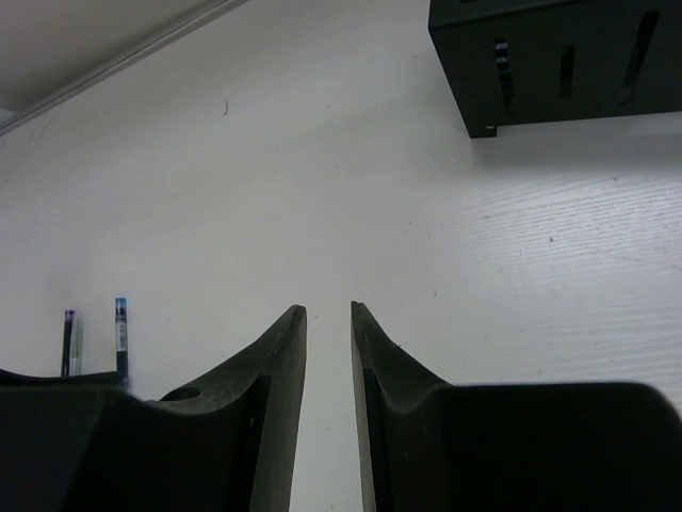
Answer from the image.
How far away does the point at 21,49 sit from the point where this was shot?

About 557 mm

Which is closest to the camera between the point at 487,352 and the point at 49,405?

The point at 49,405

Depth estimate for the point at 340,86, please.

About 380 mm

